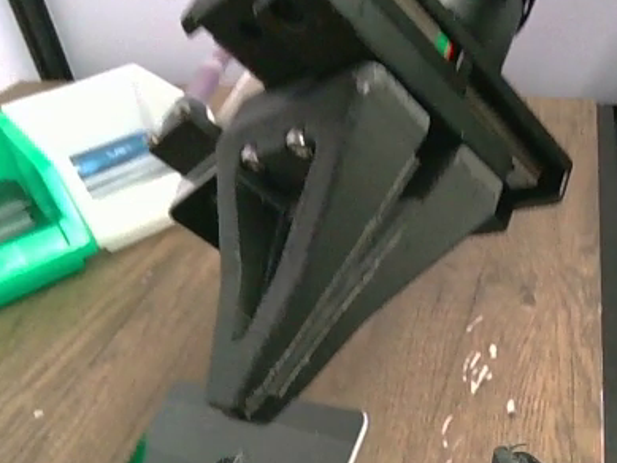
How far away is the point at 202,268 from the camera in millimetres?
458

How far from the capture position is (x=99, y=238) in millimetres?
451

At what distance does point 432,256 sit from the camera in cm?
14.5

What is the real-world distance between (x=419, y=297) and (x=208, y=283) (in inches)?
5.85

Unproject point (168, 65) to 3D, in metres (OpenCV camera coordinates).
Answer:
(-0.175, -0.210, 0.823)

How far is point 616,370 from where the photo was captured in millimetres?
326

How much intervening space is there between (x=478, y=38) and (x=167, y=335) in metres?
0.30

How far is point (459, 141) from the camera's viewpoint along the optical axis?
14.3 centimetres

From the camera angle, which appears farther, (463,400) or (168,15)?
(168,15)

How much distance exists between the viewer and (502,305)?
0.38 m

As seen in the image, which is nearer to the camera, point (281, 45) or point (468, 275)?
point (281, 45)

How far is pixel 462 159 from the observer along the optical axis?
142mm

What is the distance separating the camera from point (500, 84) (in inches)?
6.08

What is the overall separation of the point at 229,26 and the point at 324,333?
0.261 ft

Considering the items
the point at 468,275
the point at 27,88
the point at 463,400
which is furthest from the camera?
the point at 27,88

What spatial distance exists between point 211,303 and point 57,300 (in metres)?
0.11

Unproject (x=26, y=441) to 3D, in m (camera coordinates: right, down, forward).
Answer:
(-0.155, 0.116, 0.350)
